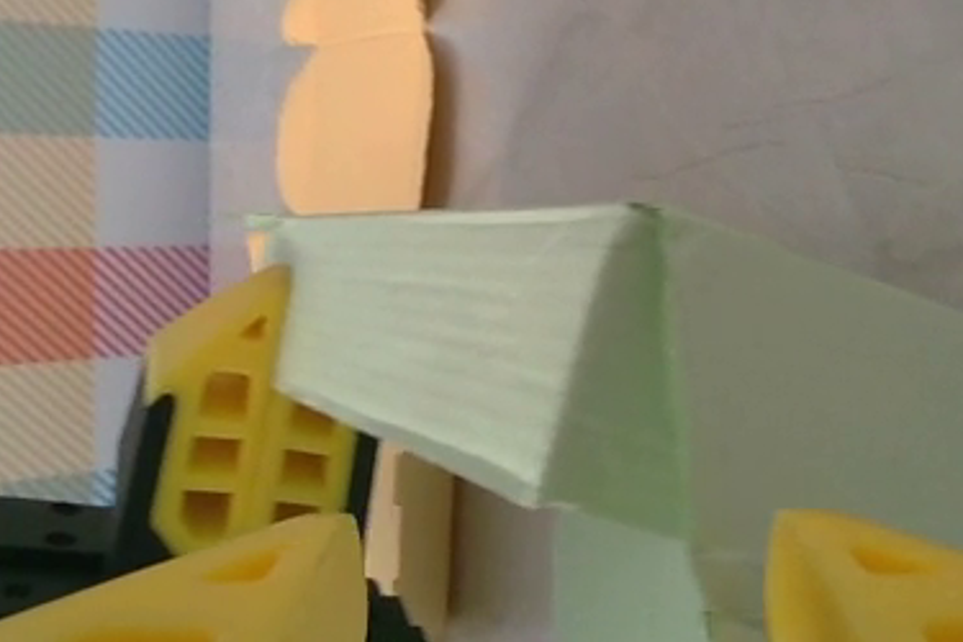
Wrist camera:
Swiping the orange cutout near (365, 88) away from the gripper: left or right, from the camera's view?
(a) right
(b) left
b
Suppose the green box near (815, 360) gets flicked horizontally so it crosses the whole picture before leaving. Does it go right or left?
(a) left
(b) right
a
